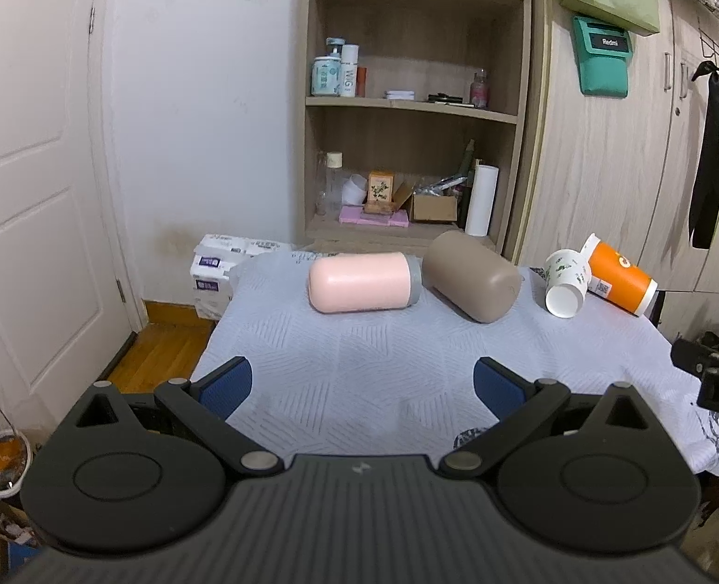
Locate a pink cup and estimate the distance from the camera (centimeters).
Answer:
(362, 281), 34.9 centimeters

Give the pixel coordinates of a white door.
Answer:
(38,201)

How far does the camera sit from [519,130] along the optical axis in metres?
0.629

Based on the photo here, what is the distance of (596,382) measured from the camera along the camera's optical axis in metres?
0.284

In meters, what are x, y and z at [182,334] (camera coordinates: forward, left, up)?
(1.383, 0.782, -0.192)

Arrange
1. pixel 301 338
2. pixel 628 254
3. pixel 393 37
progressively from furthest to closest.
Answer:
pixel 393 37 → pixel 628 254 → pixel 301 338

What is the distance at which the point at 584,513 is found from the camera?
40 millimetres

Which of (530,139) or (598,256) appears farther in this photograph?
(530,139)

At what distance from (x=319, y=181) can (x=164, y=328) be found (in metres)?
1.062

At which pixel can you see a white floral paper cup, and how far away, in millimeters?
(567, 285), 366 millimeters

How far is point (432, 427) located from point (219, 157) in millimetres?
1094

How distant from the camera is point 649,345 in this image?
13.12 inches

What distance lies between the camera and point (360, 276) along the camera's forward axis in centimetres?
34.9

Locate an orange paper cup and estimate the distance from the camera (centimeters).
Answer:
(618, 280), 39.5 centimeters

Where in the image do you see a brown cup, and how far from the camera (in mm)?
[471,276], 351 mm

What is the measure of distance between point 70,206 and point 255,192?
0.689 metres

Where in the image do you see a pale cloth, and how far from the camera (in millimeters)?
(355, 364), 305 millimeters

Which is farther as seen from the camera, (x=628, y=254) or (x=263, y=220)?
(x=263, y=220)

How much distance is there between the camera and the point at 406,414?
0.258m

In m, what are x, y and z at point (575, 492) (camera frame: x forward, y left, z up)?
(0.045, -0.038, -0.036)

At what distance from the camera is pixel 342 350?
1.051 feet

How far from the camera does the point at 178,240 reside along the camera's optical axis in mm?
1200

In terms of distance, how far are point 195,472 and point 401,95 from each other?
832 millimetres
